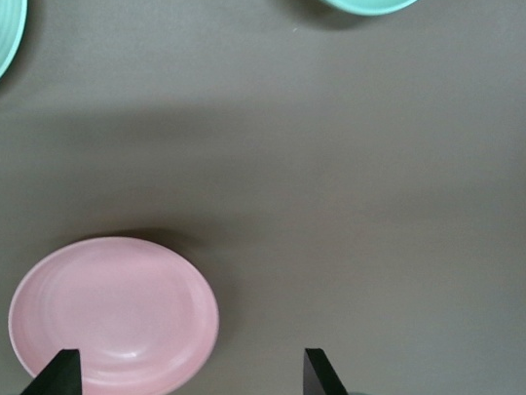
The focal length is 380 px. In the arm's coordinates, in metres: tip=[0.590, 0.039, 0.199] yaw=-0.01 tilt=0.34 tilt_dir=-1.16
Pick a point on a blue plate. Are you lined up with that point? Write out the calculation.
Blue plate: pixel (1, 5)
Going straight down, the gripper lands at: (172, 195)
Error right in the picture ≈ -0.115 m
Error up in the picture ≈ 0.158 m
Picture right, in the arm's axes = (cos(yaw), sin(yaw)) = (cos(-0.01), sin(-0.01)) = (1.000, -0.010)
Picture up, in the arm's axes = (-sin(yaw), cos(yaw)) = (0.010, 1.000)
Move = error right × picture right + error up × picture up = -0.115 × (1.000, -0.010) + 0.158 × (0.010, 1.000) = (-0.113, 0.159) m
Goal = tip + move = (0.590, 0.039) + (-0.113, 0.159) = (0.477, 0.198) m
Distance to move = √((-0.113)² + 0.159²) = 0.195 m
Lined up (within 0.02 m)? 0.195 ≥ 0.02, so no
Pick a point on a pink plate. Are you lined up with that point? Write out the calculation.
Pink plate: pixel (122, 299)
Going straight down, the gripper lands at: (172, 195)
Error right in the picture ≈ -0.059 m
Error up in the picture ≈ -0.106 m
Picture right, in the arm's axes = (cos(yaw), sin(yaw)) = (cos(-0.01), sin(-0.01)) = (1.000, -0.010)
Picture up, in the arm's axes = (-sin(yaw), cos(yaw)) = (0.010, 1.000)
Move = error right × picture right + error up × picture up = -0.059 × (1.000, -0.010) + (-0.106) × (0.010, 1.000) = (-0.060, -0.105) m
Goal = tip + move = (0.590, 0.039) + (-0.060, -0.105) = (0.530, -0.066) m
Distance to move = √((-0.060)² + (-0.105)²) = 0.121 m
Lined up (within 0.02 m)? 0.121 ≥ 0.02, so no
